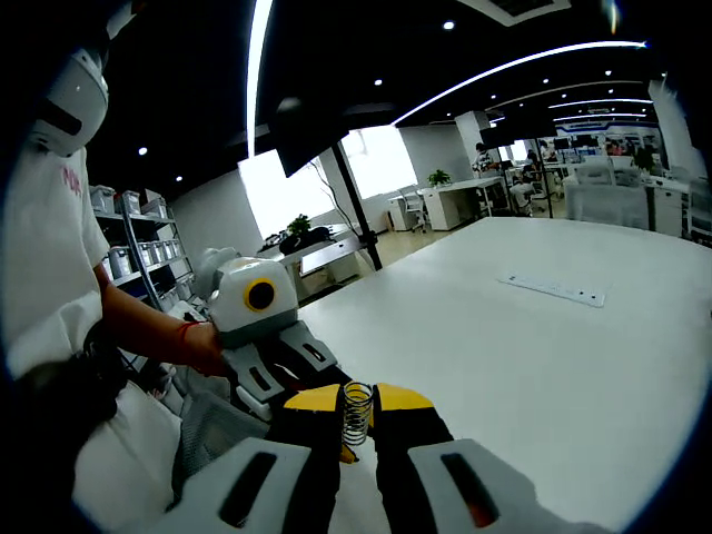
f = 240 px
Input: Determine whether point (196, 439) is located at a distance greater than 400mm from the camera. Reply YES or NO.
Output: NO
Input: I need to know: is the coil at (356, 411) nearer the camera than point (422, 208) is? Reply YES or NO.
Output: YES
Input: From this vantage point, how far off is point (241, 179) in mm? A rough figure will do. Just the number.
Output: 3954
